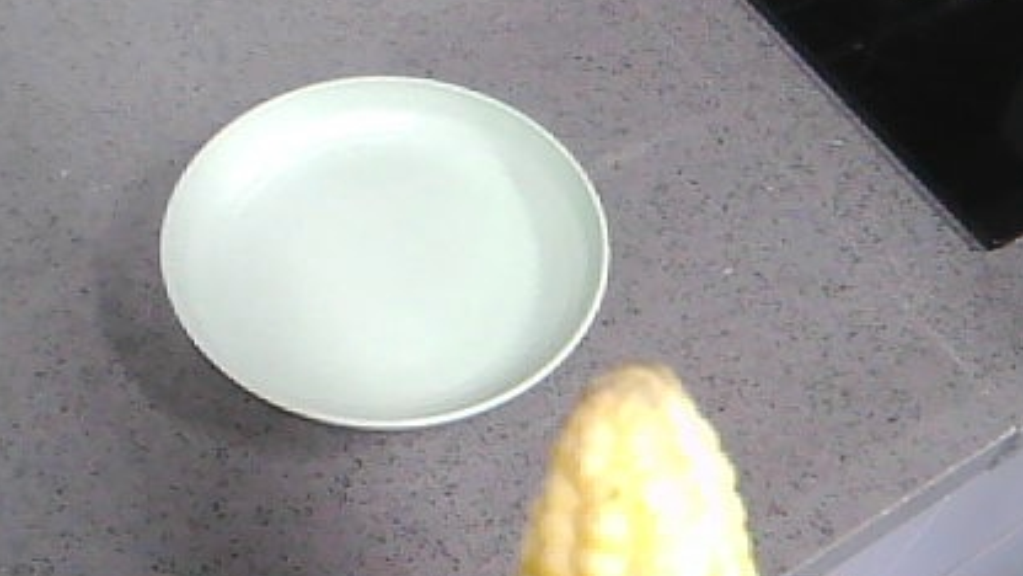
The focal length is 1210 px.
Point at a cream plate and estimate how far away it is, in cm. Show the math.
Pixel: (384, 244)
Opposite edges: (161, 252), (606, 252)
Size in pixels = 606 - 161 = 445 px
Actual size ≈ 19.4 cm
Depth = focal length · actual size / size in pixels = 1210 · 19.4 / 445 = 52.8 cm
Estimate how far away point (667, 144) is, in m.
0.64
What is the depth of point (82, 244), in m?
0.55
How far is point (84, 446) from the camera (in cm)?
49.8
